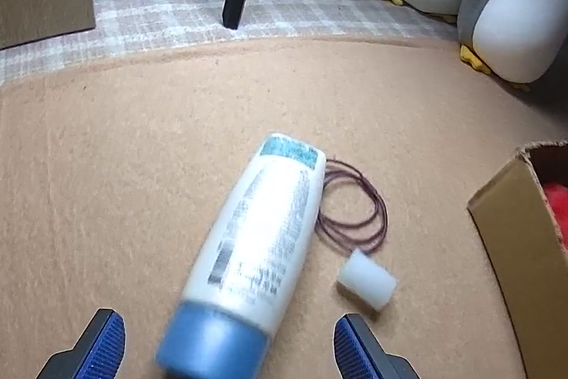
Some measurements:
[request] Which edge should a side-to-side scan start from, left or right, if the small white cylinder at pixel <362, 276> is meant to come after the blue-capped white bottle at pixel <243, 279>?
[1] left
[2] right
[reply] [1] left
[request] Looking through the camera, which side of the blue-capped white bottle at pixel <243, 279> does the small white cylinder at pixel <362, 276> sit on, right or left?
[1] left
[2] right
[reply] [2] right
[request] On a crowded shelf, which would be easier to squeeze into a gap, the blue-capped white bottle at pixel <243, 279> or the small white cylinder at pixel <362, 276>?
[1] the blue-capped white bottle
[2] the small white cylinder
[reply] [2] the small white cylinder
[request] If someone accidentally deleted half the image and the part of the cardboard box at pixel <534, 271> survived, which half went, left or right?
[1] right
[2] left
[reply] [2] left
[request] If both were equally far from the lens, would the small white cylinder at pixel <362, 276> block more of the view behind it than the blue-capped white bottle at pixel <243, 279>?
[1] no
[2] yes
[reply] [1] no
